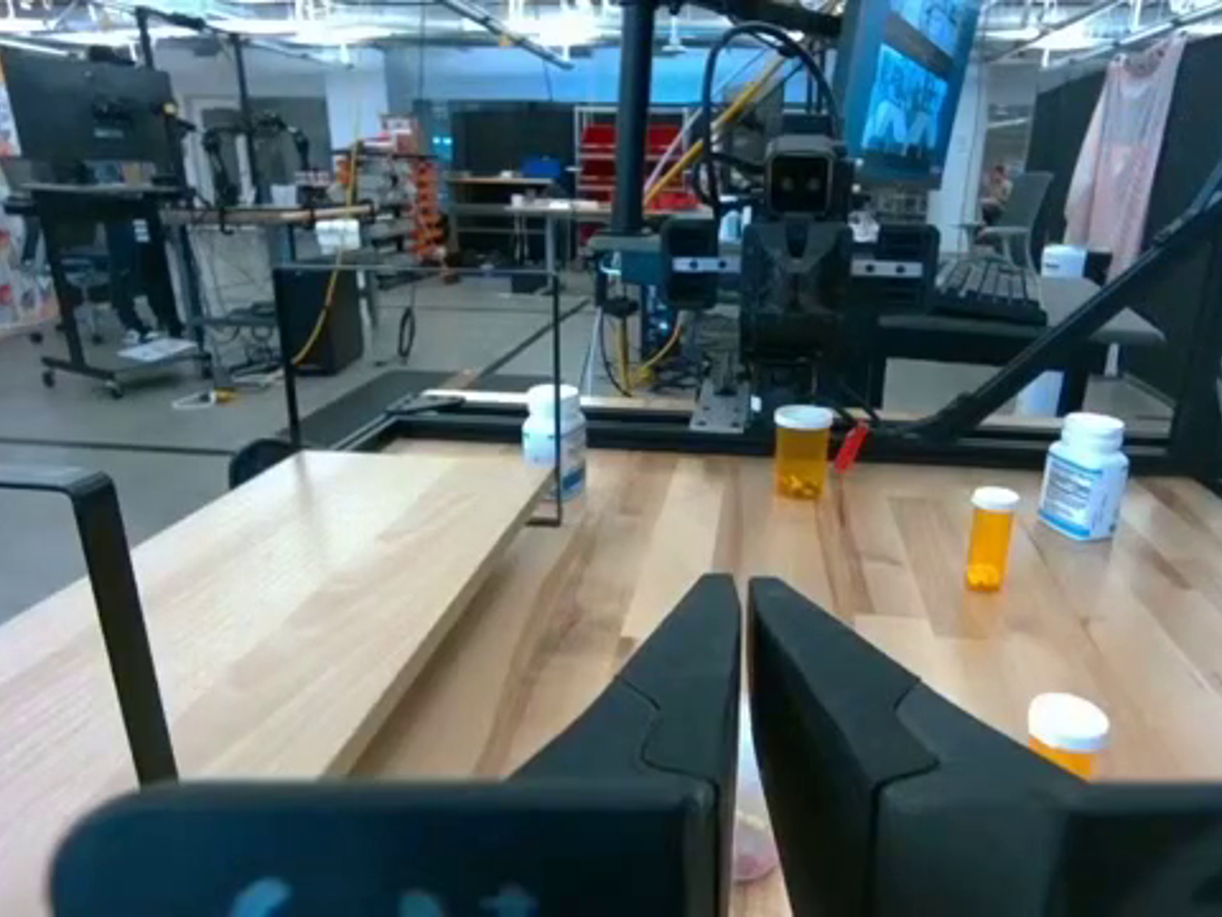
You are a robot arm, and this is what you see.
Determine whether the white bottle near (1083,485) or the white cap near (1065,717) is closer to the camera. Between the white bottle near (1083,485) and the white cap near (1065,717), the lens is nearest to the white cap.
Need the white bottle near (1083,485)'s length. Physically, the white bottle near (1083,485) is about 8.8 cm in length.
